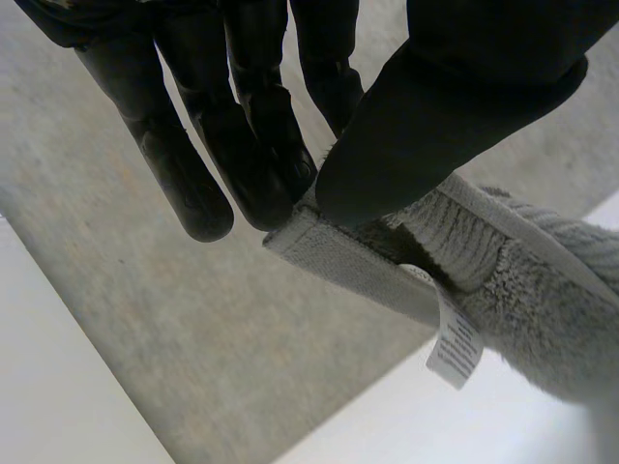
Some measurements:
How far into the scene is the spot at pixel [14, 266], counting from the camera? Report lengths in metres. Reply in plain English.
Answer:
The camera is 0.645m from the spot at pixel [14, 266].
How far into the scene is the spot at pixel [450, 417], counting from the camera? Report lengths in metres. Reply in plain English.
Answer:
The camera is 0.528m from the spot at pixel [450, 417].
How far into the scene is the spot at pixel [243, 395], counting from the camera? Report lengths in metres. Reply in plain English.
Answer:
The camera is 0.709m from the spot at pixel [243, 395].
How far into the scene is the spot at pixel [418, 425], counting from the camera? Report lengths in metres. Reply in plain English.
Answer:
The camera is 0.552m from the spot at pixel [418, 425].
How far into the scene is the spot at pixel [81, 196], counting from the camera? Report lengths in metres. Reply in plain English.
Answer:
The camera is 0.705m from the spot at pixel [81, 196].
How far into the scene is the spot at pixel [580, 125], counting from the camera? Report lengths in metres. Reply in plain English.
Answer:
The camera is 0.811m from the spot at pixel [580, 125].
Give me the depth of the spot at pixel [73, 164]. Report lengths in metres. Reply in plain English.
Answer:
The depth is 0.706m.
